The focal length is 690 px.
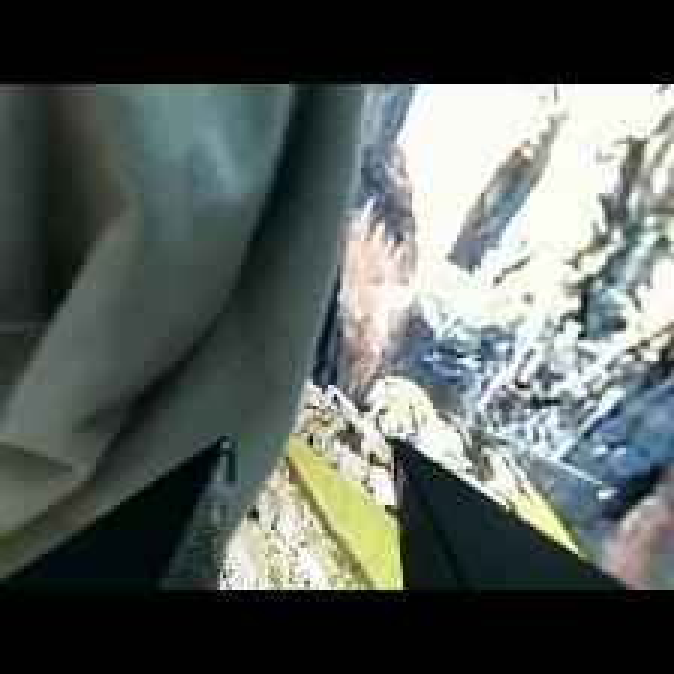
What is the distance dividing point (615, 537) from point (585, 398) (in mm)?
37

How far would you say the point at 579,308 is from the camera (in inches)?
6.40

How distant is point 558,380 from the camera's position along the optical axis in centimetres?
17.2

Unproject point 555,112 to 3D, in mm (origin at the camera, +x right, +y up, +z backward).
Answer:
(57, 57, -151)

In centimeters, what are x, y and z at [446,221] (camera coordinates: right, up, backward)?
(3.9, 3.9, -17.6)

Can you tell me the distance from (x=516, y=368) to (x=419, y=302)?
0.032 metres

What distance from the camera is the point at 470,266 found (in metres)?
0.177

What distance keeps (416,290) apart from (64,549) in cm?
11.9

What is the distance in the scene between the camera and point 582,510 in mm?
178

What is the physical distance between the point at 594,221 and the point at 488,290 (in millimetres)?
31

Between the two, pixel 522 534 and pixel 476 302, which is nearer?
pixel 522 534

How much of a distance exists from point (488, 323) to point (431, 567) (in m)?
0.075

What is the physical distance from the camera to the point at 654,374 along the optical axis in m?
0.157

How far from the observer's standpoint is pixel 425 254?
0.607ft

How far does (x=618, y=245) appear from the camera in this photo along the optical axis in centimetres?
15.3

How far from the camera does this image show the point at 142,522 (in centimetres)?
11.8

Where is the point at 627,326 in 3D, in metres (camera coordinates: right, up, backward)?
(0.075, 0.011, -0.157)

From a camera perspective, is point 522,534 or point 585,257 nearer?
point 522,534

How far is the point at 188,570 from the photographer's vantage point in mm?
128

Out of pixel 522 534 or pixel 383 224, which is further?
pixel 383 224

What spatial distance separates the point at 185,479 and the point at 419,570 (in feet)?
0.164
